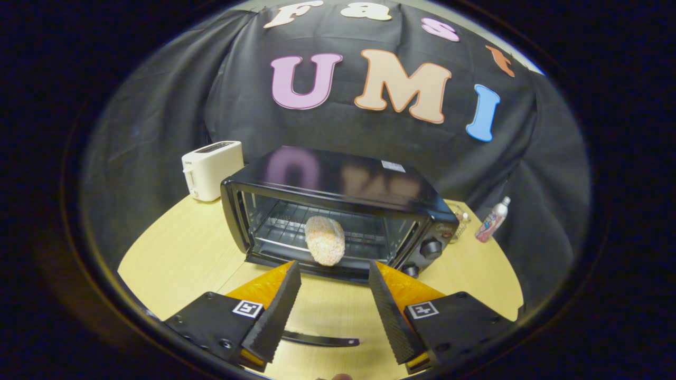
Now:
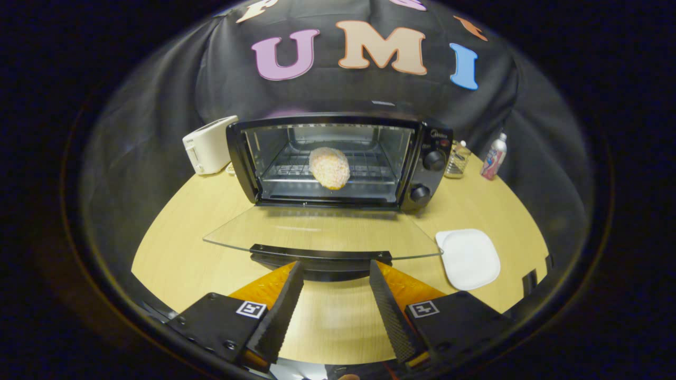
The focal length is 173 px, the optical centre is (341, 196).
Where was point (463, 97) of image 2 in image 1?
[474, 150]
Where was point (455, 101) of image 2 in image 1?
[465, 154]
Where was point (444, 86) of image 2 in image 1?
[457, 138]
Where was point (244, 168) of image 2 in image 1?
[237, 223]
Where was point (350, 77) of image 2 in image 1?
[364, 119]
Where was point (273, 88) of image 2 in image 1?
[284, 116]
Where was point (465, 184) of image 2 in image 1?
[457, 249]
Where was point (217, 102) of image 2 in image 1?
[225, 119]
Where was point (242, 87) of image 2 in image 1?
[253, 108]
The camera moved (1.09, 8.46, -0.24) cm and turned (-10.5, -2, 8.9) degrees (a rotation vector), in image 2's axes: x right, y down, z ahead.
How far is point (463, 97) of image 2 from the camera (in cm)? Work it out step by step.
Same point in image 1: (474, 150)
Lens distortion: too large to triangulate
Depth by eye ≈ 48.1 cm
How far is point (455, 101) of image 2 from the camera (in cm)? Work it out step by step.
Same point in image 1: (465, 154)
Lens distortion: too large to triangulate
Depth by eye ≈ 50.6 cm
